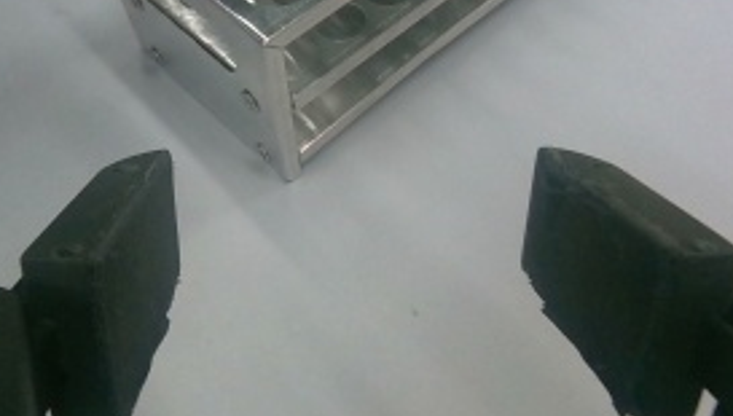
how much farther the spot at pixel column 30, row 41 is than the metal rack at column 280, row 22	94mm
how much farther the spot at pixel column 361, row 151 is than the spot at pixel column 189, row 320	35mm
how much farther the spot at pixel column 420, row 401 is than the spot at pixel column 699, row 350	103mm
point-to-point distance the metal rack at column 280, row 22–the spot at pixel column 377, row 291	93mm
the spot at pixel column 377, row 291 or the spot at pixel column 686, row 387 in front	the spot at pixel column 686, row 387
3D dist the spot at pixel column 699, row 350 to the spot at pixel column 189, row 320	153mm
